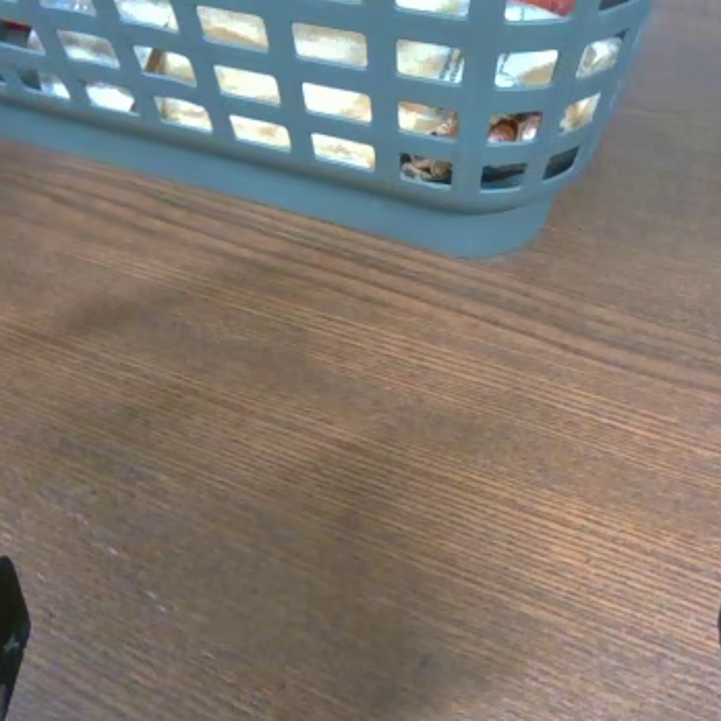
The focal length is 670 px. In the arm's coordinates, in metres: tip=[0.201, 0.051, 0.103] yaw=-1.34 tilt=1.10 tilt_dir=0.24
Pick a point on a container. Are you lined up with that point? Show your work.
Container: pixel (46, 46)
Going straight down, the gripper lands: below the image
Offset right in the image ≈ -0.142 m
Offset up in the image ≈ 0.237 m
Image right, in the arm's axes = (cos(yaw), sin(yaw)) = (cos(-1.34), sin(-1.34)) = (0.229, -0.973)
Image up, in the arm's axes = (-sin(yaw), cos(yaw)) = (0.973, 0.229)
Move = offset right * image right + offset up * image up = -0.142 * (0.229, -0.973) + 0.237 * (0.973, 0.229) = (0.198, 0.192) m
New position = tip + move = (0.201, 0.051) + (0.198, 0.192) = (0.399, 0.243) m
Length of the move = sqrt(0.198^2 + 0.192^2) = 0.276 m
Lined up (within 0.02 m)? 0.276 >= 0.02, so no
